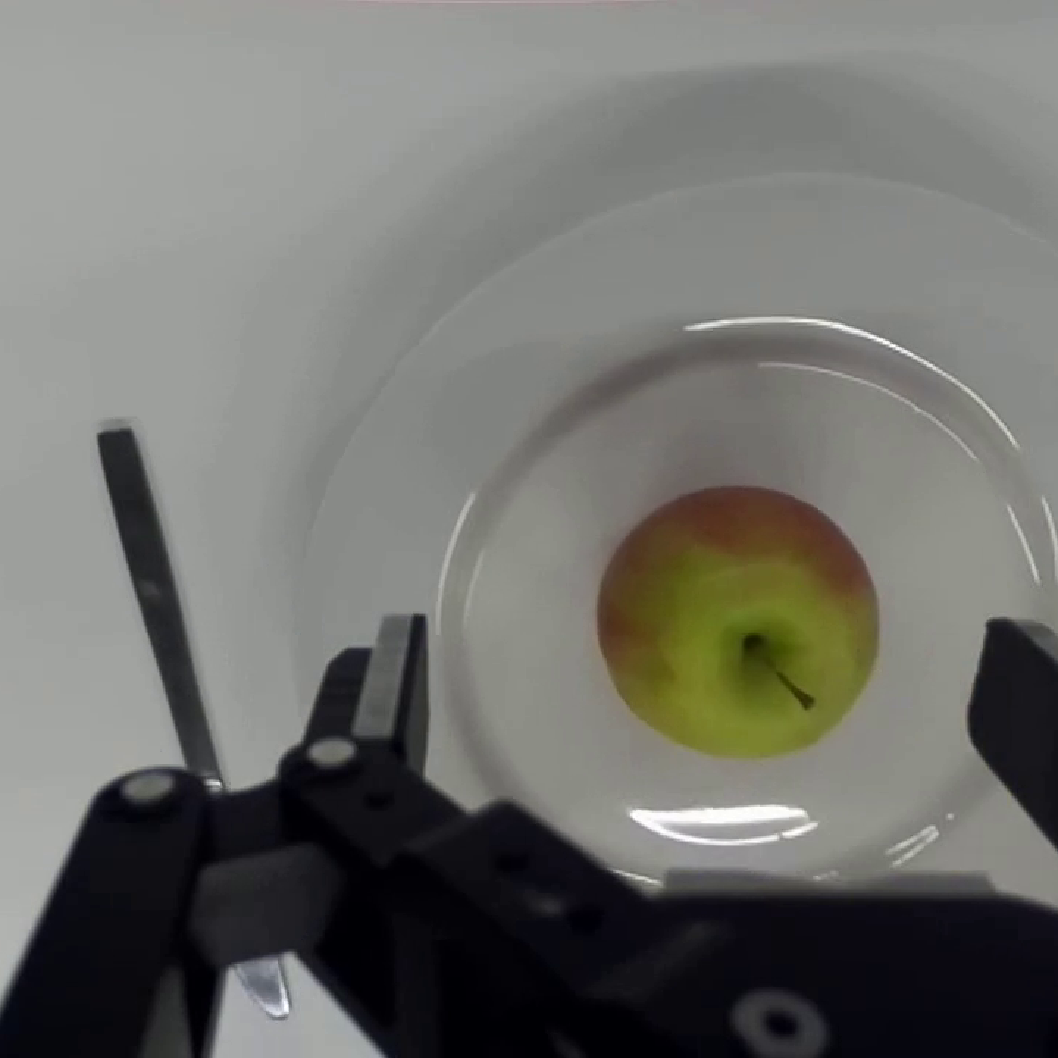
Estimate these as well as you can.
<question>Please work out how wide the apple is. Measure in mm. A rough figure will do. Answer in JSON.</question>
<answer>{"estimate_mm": 65}</answer>
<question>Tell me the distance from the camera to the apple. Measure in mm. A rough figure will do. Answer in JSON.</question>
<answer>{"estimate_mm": 225}</answer>
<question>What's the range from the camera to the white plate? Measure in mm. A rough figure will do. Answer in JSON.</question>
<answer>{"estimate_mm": 274}</answer>
